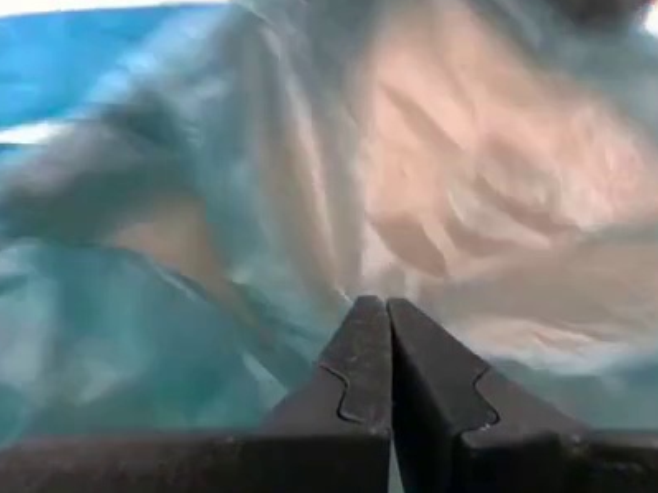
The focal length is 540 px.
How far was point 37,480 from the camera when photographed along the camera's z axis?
0.035 m

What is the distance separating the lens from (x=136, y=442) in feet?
0.116

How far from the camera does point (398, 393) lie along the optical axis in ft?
0.288

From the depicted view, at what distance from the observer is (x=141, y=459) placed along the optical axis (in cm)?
3.5

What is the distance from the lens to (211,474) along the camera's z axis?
0.035 m

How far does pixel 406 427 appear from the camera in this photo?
8.5cm

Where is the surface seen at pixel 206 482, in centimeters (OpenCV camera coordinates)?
(-0.8, 1.5, 3.5)

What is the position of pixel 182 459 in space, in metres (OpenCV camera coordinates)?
(-0.009, 0.014, 0.035)

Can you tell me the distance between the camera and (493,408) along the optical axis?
0.063 meters

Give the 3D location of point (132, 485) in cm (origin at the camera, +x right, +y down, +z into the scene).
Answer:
(-1.3, 1.6, 3.6)

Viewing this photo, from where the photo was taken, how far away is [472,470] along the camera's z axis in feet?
0.188

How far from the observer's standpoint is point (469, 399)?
65 millimetres
